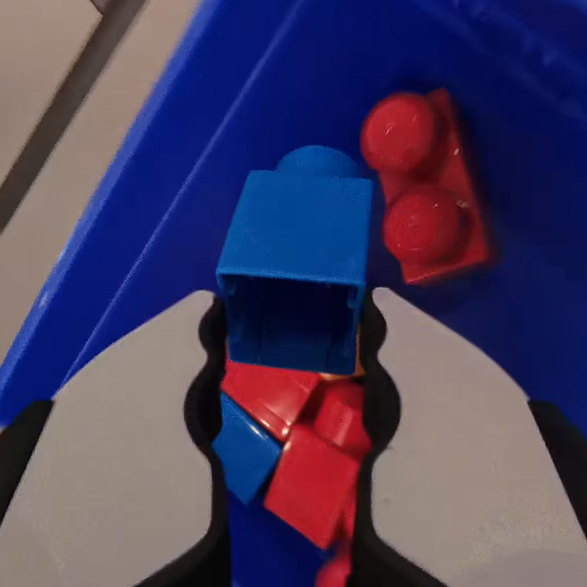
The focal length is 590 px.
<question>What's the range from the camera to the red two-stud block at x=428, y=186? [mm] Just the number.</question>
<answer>198</answer>
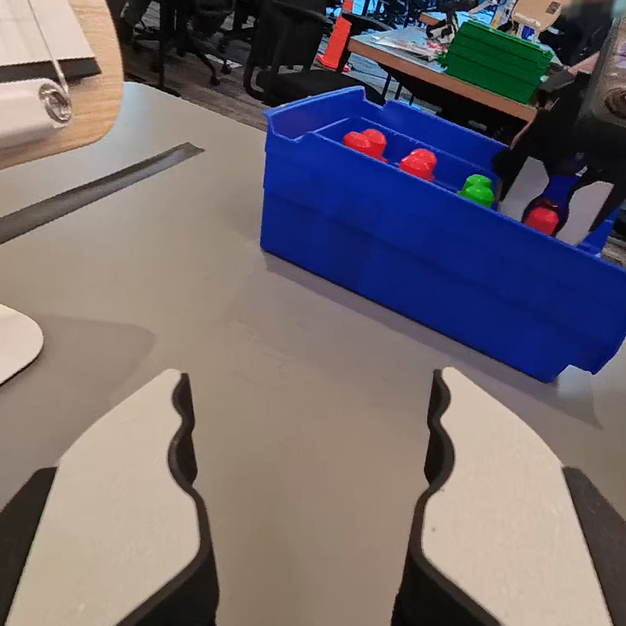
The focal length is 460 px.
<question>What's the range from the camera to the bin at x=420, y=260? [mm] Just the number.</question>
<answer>350</answer>
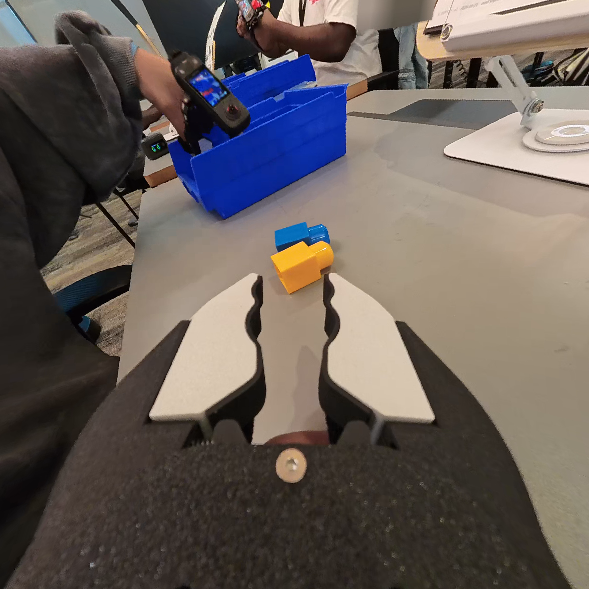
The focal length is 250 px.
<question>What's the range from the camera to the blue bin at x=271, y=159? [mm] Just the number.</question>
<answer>396</answer>
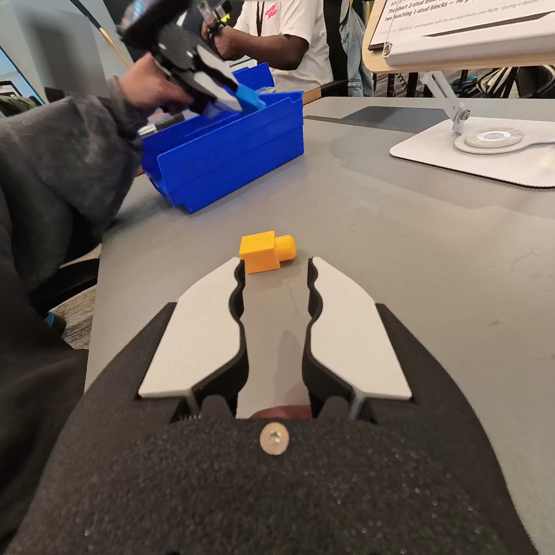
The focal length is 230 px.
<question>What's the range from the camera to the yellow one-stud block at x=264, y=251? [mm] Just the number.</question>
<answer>239</answer>
